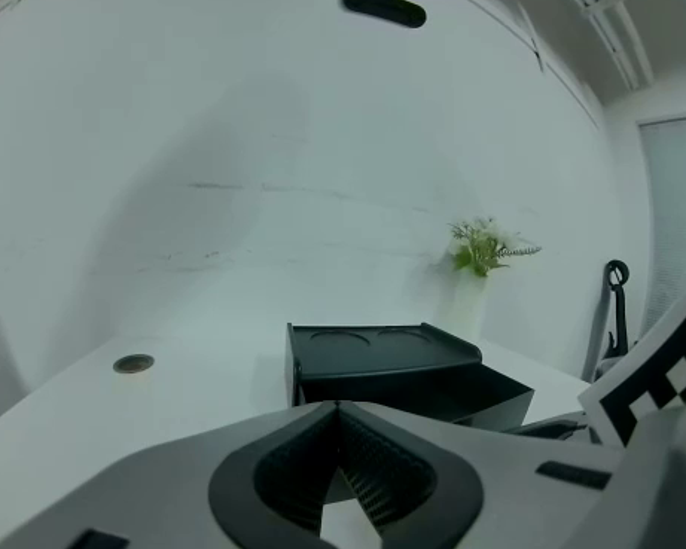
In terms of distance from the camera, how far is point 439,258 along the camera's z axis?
0.495 meters

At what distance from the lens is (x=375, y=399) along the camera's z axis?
197 mm

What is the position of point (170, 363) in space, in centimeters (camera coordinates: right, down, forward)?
(-25.9, 12.9, 26.8)

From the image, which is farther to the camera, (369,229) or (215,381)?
(369,229)

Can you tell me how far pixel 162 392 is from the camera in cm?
20.8

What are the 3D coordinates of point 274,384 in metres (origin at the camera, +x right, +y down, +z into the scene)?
(-0.093, 0.149, 0.274)

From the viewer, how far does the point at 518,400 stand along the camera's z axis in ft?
0.530

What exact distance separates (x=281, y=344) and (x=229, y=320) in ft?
0.344

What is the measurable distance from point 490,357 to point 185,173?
2.252 feet

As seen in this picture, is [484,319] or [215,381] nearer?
[215,381]

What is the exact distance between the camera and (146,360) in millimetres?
260

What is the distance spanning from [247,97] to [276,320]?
42.4 cm

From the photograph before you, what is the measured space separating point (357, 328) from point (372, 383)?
0.127m

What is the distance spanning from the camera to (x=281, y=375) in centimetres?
29.8

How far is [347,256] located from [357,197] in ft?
0.383

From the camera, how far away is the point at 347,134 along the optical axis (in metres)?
0.408

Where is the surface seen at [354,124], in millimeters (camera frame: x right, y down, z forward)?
(25, -301, 410)

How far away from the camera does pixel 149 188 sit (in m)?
0.310

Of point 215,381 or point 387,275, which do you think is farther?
point 387,275

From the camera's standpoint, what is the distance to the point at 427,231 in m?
0.478

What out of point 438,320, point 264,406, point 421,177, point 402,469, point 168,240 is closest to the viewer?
point 402,469

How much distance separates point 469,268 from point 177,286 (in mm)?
556

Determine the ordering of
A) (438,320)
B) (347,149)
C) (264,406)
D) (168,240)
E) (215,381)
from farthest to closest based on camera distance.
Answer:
(438,320), (347,149), (168,240), (215,381), (264,406)
